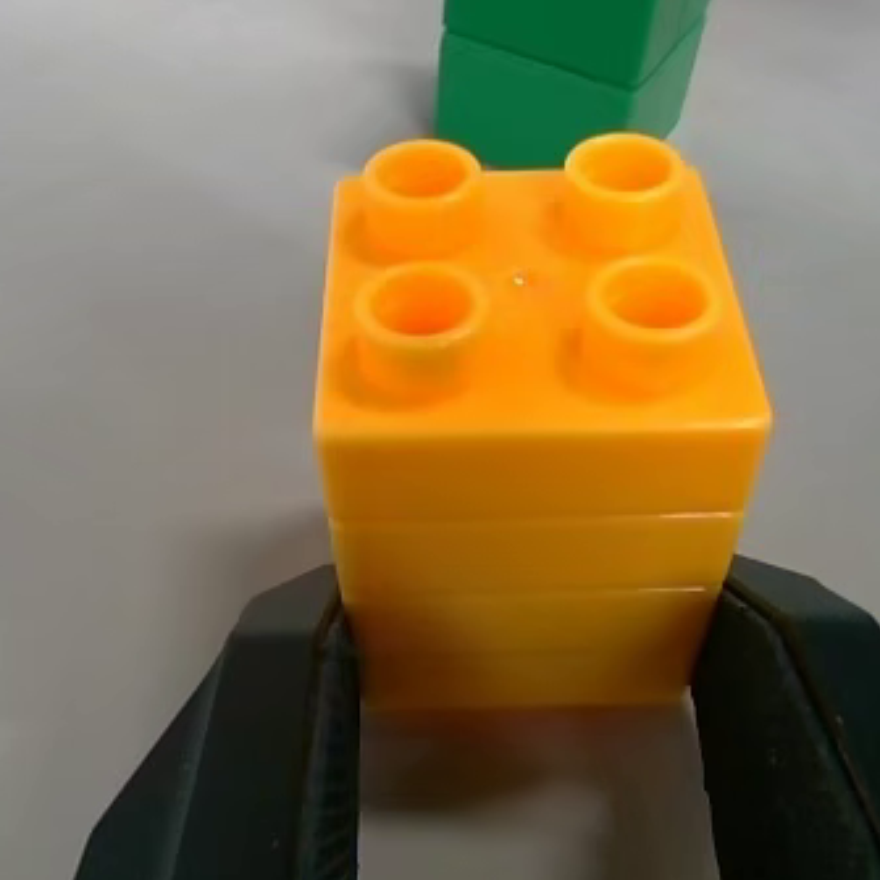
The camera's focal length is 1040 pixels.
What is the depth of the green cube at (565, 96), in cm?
15.9
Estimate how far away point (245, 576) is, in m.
0.100
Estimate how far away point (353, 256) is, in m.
0.088
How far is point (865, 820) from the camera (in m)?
0.064
